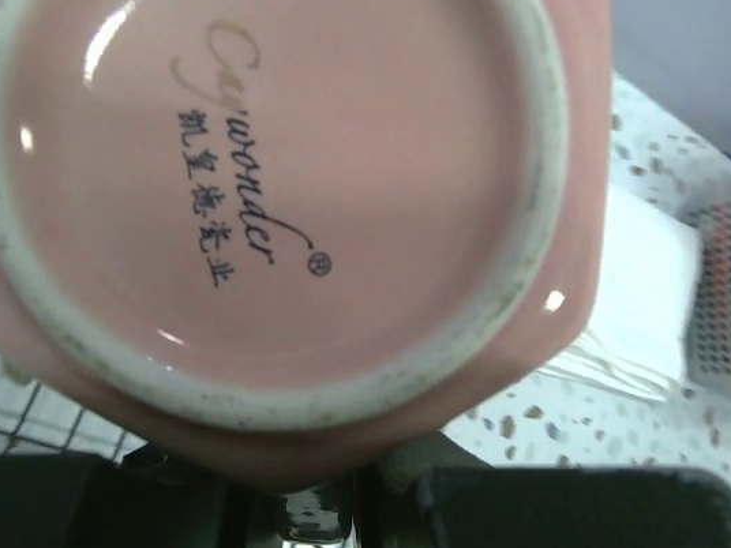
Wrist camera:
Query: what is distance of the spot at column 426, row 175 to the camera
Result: 2.4 in.
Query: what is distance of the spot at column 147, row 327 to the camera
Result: 2.4 in.
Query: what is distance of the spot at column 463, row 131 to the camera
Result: 2.4 in.
